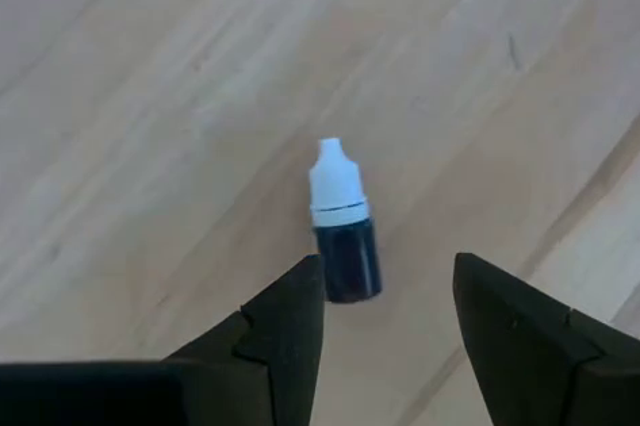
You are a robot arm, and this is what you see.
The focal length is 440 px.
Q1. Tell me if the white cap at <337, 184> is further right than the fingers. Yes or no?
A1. no

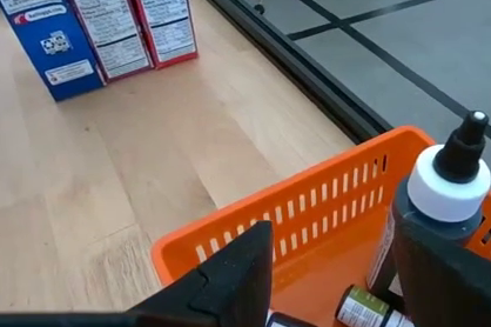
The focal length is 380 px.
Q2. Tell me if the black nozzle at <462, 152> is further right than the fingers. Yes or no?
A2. yes

